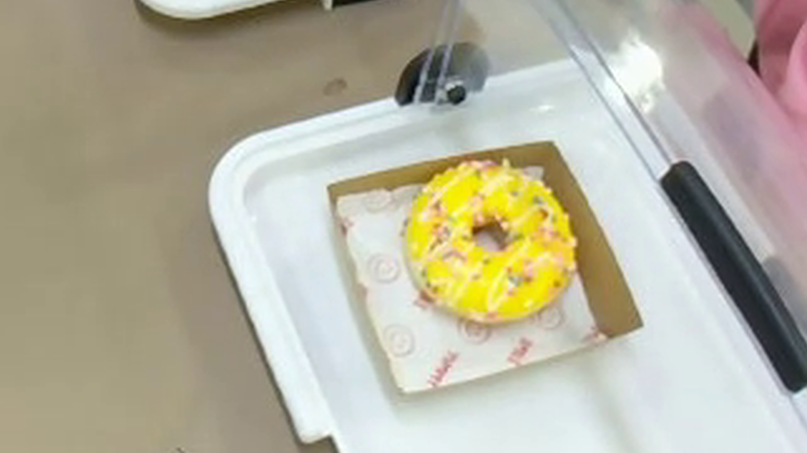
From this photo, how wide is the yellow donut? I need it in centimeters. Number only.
9

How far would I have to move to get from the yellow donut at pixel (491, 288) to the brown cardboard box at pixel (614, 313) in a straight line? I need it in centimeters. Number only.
7

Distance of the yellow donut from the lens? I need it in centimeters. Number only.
48

